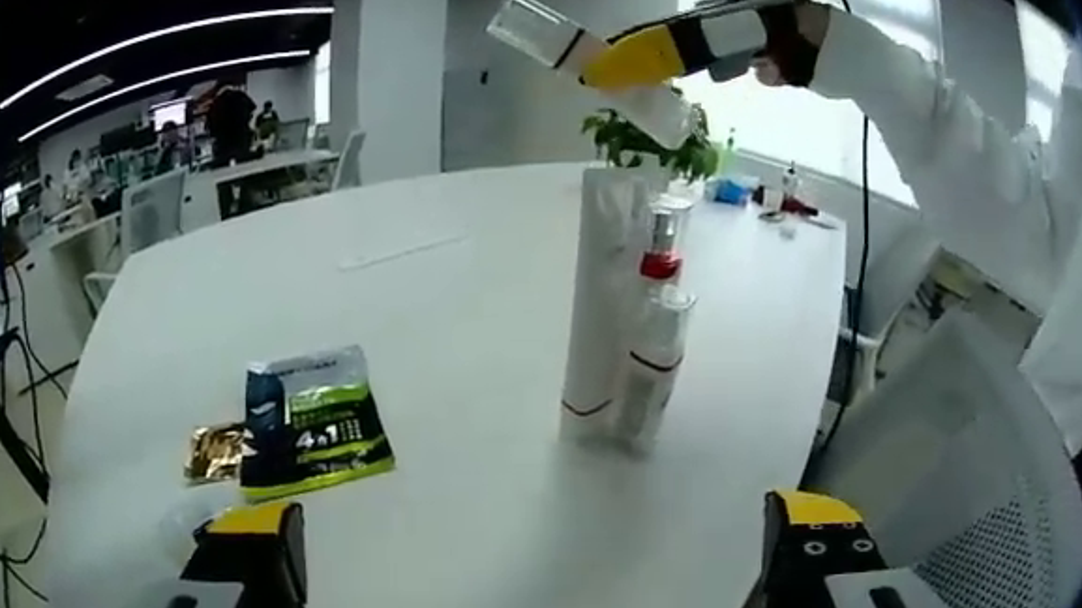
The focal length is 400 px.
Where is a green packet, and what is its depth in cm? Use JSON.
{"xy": [315, 430], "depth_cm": 26.3}
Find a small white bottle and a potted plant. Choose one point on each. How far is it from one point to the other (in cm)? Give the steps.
Small white bottle: pixel (661, 327), depth ≈ 21.6 cm
Potted plant: pixel (623, 145), depth ≈ 100.8 cm
Gap in the image plane ≈ 52.0 cm
Depth gap = 100.8 − 21.6 = 79.2 cm
Total distance = √(gap in the image plane² + depth gap²) = √(52.0² + 79.2²) = 94.7 cm
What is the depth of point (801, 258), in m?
0.737
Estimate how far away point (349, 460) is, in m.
0.245
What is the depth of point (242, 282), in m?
0.480
